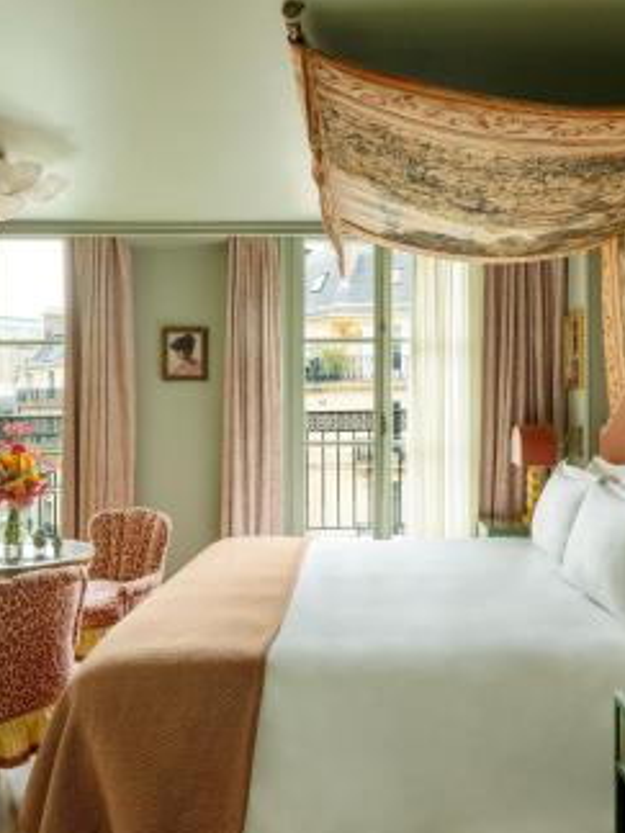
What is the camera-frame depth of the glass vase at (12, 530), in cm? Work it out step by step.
Edges: (13, 505), (13, 562)
Actual size parallel to the image plane ~ 27.2 cm
Size in the image = 562 - 505 = 57 px
Focal length ~ 790 px
Distance = focal length * actual size / size in the image = 790 * 27.2 / 57 = 377.0 cm
